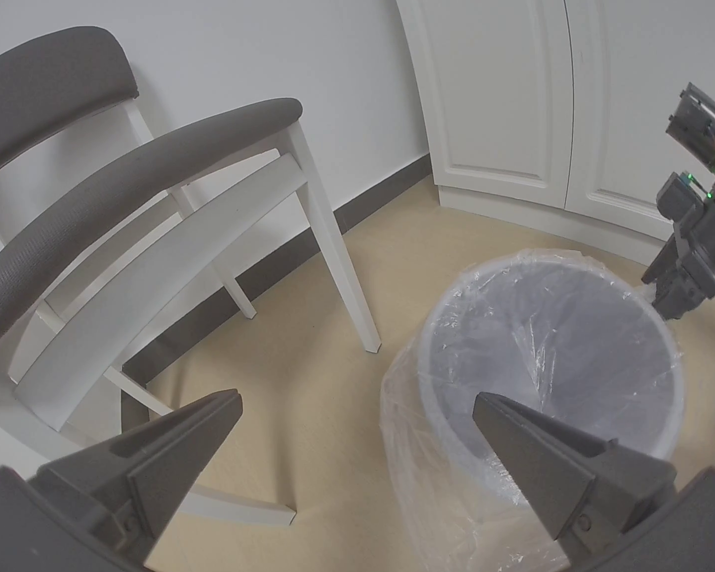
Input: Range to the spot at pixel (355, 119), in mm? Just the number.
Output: 733
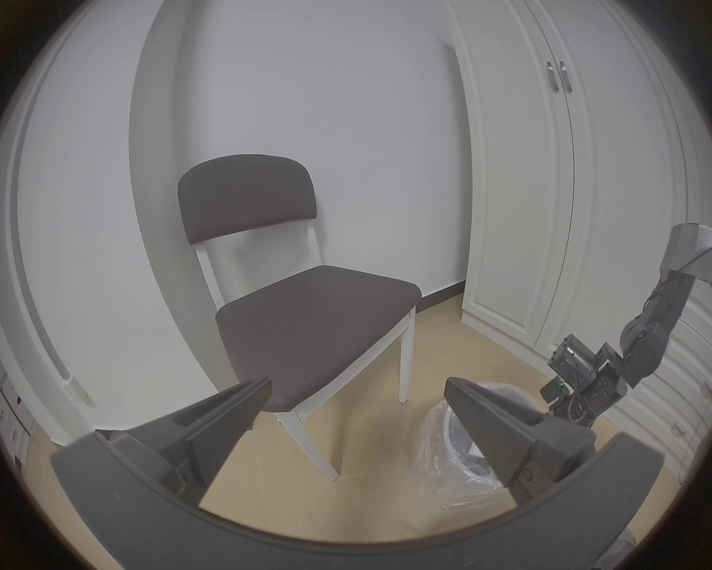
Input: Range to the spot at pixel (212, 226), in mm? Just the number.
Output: 383
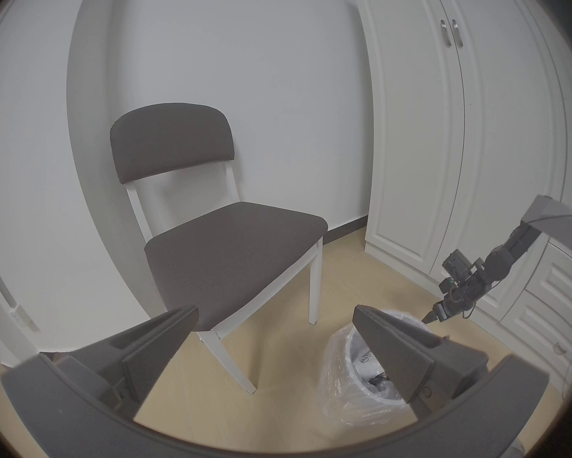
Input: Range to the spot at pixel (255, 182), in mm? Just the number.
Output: 732
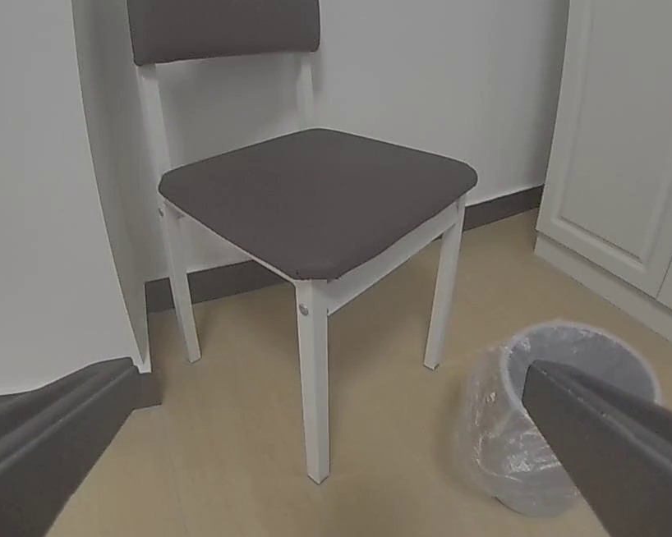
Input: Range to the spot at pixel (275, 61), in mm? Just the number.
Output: 810
